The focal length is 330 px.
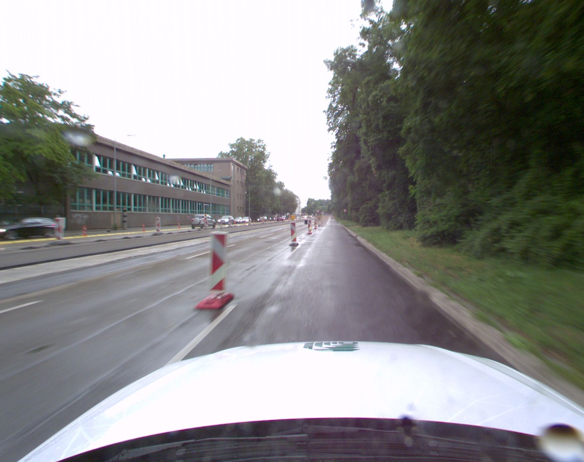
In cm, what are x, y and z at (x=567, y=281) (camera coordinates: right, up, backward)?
(491, -88, -546)

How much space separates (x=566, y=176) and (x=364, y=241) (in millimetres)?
11526

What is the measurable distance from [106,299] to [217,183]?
7503cm

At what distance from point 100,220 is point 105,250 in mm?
29100

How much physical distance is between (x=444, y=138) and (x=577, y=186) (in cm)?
406

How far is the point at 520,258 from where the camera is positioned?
7.67 metres

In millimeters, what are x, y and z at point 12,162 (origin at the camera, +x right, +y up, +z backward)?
(-20858, 5174, -27425)

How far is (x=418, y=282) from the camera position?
6926 millimetres

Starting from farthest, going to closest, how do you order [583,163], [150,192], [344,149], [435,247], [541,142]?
[150,192], [344,149], [435,247], [541,142], [583,163]

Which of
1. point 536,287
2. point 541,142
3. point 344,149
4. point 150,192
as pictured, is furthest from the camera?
point 150,192

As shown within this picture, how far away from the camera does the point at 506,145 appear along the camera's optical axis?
10365 mm

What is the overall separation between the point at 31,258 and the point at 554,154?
58.8ft

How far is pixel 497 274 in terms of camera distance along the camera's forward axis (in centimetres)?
652

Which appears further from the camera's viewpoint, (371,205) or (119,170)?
(119,170)

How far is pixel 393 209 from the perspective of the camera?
2692 centimetres

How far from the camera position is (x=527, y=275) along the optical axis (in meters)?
5.88

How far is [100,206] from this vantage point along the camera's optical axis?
134 feet

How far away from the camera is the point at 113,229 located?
43043mm

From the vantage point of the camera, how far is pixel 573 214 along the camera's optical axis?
748 centimetres

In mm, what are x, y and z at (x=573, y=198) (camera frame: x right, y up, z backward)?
(6897, 774, -7412)

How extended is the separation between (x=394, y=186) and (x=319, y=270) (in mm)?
14412

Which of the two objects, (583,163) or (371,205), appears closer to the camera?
(583,163)

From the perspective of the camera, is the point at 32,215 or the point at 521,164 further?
the point at 32,215
